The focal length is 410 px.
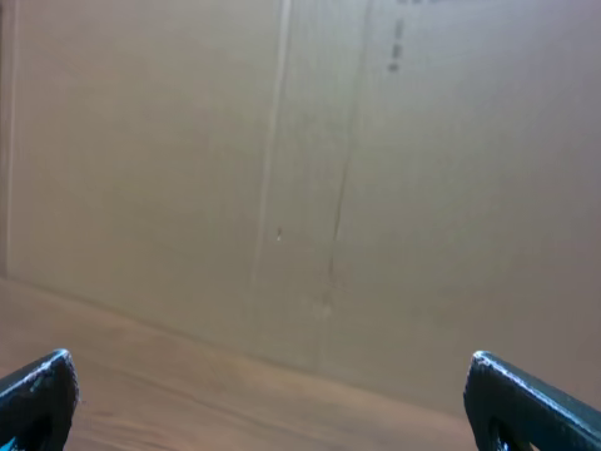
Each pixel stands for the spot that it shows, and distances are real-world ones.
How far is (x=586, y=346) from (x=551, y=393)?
64.6 cm

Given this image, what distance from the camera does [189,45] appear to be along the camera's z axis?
737 mm

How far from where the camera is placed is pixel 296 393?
0.66 meters

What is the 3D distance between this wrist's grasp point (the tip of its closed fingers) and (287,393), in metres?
0.61

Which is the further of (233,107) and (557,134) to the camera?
(233,107)

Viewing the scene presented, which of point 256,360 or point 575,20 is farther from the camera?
point 256,360

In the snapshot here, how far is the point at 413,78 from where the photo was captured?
62.6 cm

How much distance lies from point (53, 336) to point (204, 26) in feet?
2.09

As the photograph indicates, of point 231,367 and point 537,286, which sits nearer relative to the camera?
point 537,286

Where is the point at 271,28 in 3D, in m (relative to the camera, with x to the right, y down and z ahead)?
(-0.051, -0.336, 0.685)

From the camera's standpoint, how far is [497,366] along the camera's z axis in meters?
0.09

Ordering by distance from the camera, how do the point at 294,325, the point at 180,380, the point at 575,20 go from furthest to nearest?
the point at 294,325 → the point at 180,380 → the point at 575,20

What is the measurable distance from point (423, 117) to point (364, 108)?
9.0cm

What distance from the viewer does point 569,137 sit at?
575mm

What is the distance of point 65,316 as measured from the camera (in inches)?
31.83

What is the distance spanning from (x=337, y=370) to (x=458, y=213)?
0.33m

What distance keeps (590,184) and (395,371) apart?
39.3 cm

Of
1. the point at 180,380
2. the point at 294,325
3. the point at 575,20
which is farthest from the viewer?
the point at 294,325

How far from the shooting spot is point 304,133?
27.06 inches

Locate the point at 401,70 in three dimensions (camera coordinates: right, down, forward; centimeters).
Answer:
(15.2, -23.6, 63.0)

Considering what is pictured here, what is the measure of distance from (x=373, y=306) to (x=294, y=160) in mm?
277

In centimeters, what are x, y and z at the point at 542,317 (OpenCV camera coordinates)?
(34.7, 13.2, 60.9)

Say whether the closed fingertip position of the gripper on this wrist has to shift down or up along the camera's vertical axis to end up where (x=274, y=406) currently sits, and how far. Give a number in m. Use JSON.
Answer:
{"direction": "down", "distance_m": 0.241}

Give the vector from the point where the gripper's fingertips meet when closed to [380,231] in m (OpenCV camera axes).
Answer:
(0.134, -0.026, 0.572)

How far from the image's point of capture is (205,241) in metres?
0.77

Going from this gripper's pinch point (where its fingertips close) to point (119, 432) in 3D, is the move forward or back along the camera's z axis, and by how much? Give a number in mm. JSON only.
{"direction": "forward", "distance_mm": 418}

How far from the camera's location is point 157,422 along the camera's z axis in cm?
54.2
